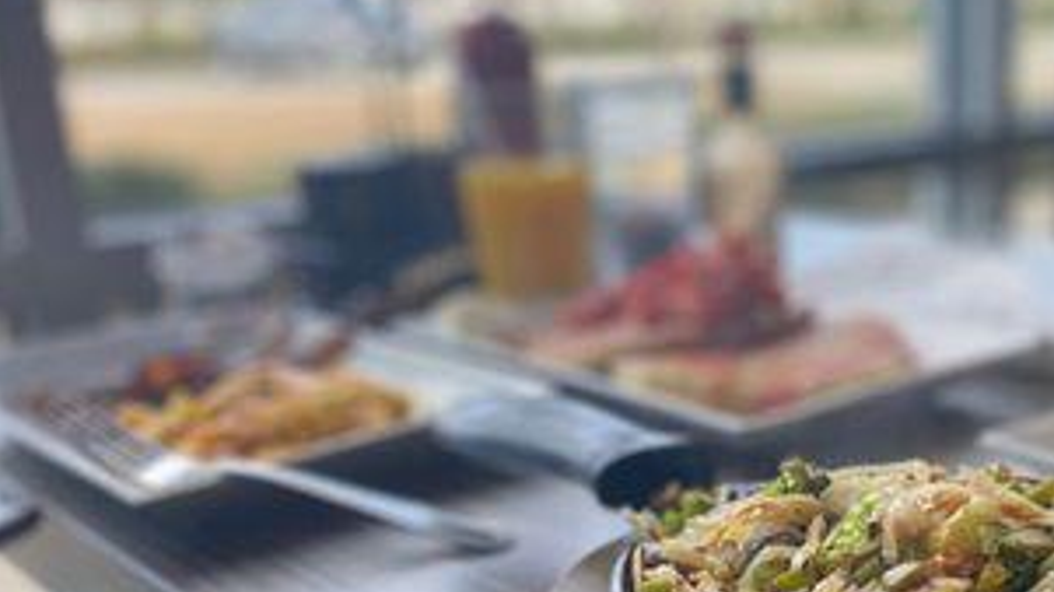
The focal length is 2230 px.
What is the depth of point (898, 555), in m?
0.568
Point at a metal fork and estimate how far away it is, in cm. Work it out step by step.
Location: (274, 474)
Edge pixels: (40, 418), (509, 541)
Size in pixels = sqrt((509 - 40)^2 + (541 - 418)^2) = 485 px
Actual size: about 17.1 cm
Depth = focal length * actual size / size in pixels = 2230 * 17.1 / 485 = 78.6 cm
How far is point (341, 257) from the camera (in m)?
1.109
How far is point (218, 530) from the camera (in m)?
0.756
